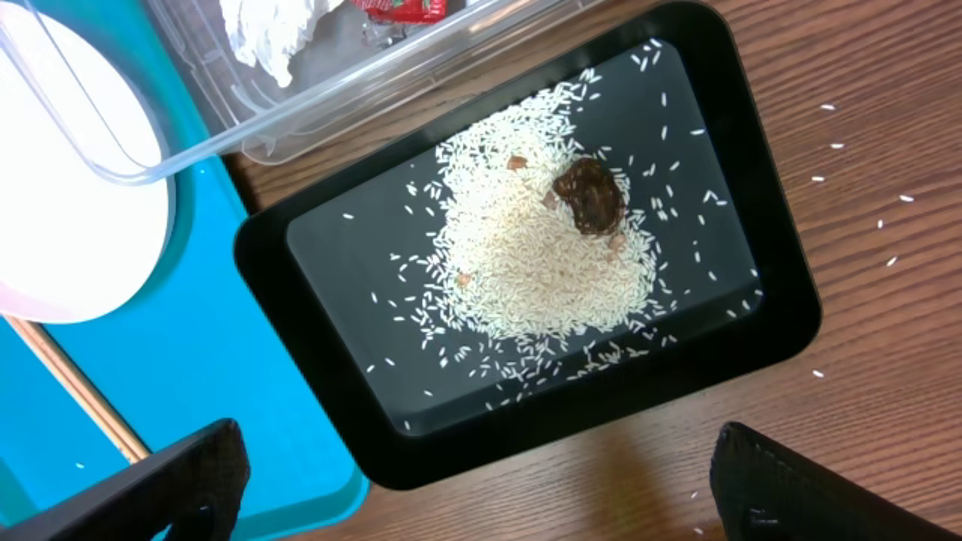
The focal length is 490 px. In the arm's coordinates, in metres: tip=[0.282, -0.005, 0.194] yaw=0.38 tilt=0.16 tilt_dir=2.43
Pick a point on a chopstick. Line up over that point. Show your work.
Chopstick: at (35, 337)
Where the gripper would land: (503, 233)
Error right in the picture ≈ -0.320 m
Error up in the picture ≈ -0.081 m
Picture right, in the arm's axes = (cos(yaw), sin(yaw)) = (cos(0.38), sin(0.38)) = (0.929, 0.371)
Picture up, in the arm's axes = (-sin(yaw), cos(yaw)) = (-0.371, 0.929)
Move = error right × picture right + error up × picture up = -0.320 × (0.929, 0.371) + (-0.081) × (-0.371, 0.929) = (-0.267, -0.194) m
Goal = tip + move = (0.282, -0.005) + (-0.267, -0.194) = (0.015, -0.199) m
Distance to move = √((-0.267)² + (-0.194)²) = 0.330 m
Lined up before moving (within 0.02 m)? 0.330 ≥ 0.02, so no
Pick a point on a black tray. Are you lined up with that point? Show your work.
Black tray: at (418, 436)
Where the gripper would land: (503, 233)
Error right in the picture ≈ -0.055 m
Error up in the picture ≈ -0.143 m
Picture right, in the arm's axes = (cos(yaw), sin(yaw)) = (cos(0.38), sin(0.38)) = (0.929, 0.371)
Picture up, in the arm's axes = (-sin(yaw), cos(yaw)) = (-0.371, 0.929)
Move = error right × picture right + error up × picture up = -0.055 × (0.929, 0.371) + (-0.143) × (-0.371, 0.929) = (0.002, -0.153) m
Goal = tip + move = (0.282, -0.005) + (0.002, -0.153) = (0.284, -0.158) m
Distance to move = √(0.002² + (-0.153)²) = 0.153 m
Lined up (within 0.02 m)? 0.153 ≥ 0.02, so no
